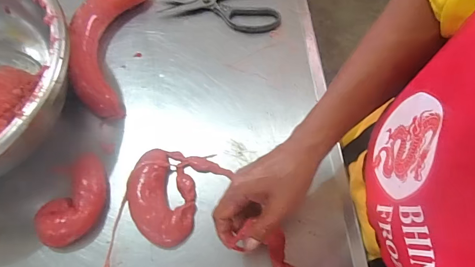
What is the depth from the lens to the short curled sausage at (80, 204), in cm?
45.1
